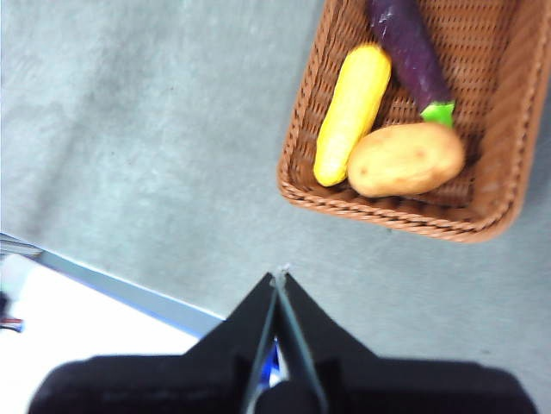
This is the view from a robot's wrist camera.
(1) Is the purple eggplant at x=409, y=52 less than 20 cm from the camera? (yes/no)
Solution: no
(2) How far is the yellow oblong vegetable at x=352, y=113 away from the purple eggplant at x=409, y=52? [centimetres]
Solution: about 7.3 cm
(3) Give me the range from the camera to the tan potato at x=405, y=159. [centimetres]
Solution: about 30.6 cm
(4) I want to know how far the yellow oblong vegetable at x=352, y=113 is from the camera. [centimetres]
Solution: about 34.8 cm
